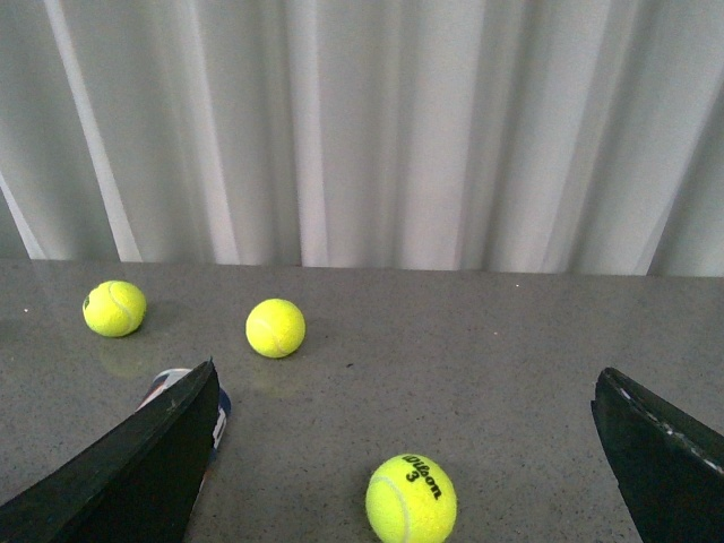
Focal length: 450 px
What's farther from the viewpoint: point (x=397, y=431) or point (x=419, y=215)? Reply in plain English.
I'd go with point (x=419, y=215).

Could you estimate how far point (x=429, y=408) is from the camera? No need to be exact. Reply in plain English.
It's roughly 0.46 m from the lens.

How far is point (x=419, y=215) from point (x=54, y=141)? No need to be exact. Reply in plain English.
Looks like 0.53 m.

distance point (x=429, y=408) and point (x=397, y=431)
No need to be exact. Reply in plain English.
Roughly 0.04 m.

Along the viewing direction, how far away is point (x=414, y=279)? No need to be exact. Reply in plain English.
That's 0.68 m.

